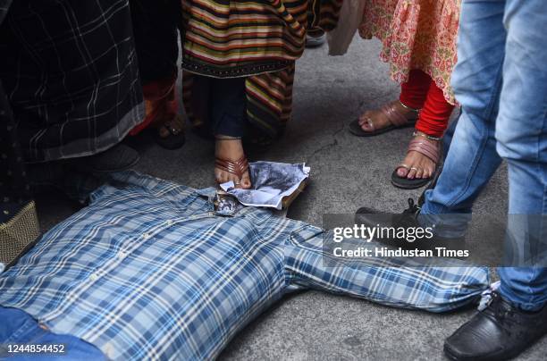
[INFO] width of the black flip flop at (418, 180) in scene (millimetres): 102
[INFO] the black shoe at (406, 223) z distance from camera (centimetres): 220.9
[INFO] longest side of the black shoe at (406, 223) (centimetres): 27.2
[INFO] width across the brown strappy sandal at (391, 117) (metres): 0.073
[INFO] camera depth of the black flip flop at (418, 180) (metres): 2.507
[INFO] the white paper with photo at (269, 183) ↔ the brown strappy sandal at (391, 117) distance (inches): 18.4
